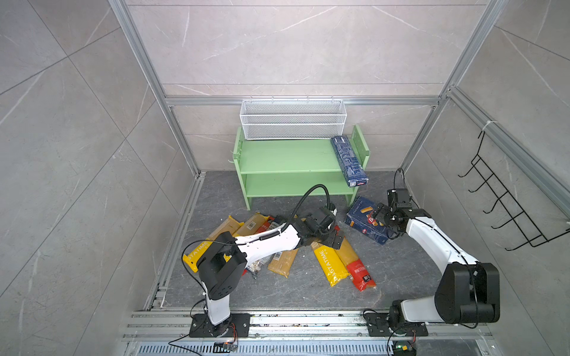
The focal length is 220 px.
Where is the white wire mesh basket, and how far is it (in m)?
(257, 123), 1.019 m
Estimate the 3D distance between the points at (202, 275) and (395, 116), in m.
1.01
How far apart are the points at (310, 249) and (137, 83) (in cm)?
96.7
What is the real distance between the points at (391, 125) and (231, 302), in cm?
104.5
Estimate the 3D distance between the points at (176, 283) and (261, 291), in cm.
33.7
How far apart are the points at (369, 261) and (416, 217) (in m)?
0.37
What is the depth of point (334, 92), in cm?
91.9
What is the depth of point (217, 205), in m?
1.08
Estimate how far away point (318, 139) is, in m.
0.96
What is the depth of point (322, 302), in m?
0.80
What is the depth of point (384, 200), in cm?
110.2
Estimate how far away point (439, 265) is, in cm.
49.6
